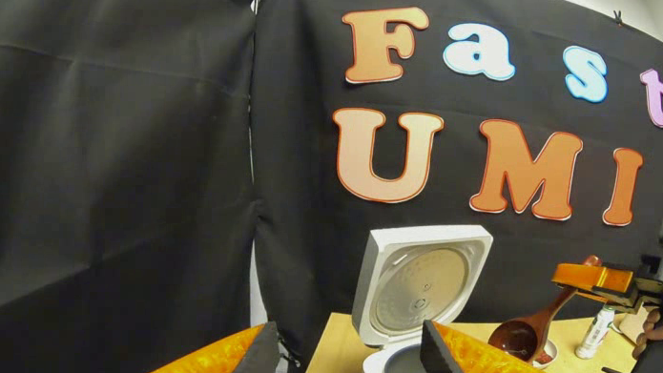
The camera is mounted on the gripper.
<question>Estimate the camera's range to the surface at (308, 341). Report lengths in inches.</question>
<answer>42.0 inches.</answer>
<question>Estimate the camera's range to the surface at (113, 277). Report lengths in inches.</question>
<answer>17.6 inches.</answer>
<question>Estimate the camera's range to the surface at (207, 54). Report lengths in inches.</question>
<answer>28.3 inches.</answer>
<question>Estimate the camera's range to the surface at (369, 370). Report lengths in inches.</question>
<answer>16.6 inches.</answer>
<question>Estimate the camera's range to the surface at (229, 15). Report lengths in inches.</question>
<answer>31.0 inches.</answer>
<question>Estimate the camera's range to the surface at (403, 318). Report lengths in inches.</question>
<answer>19.1 inches.</answer>
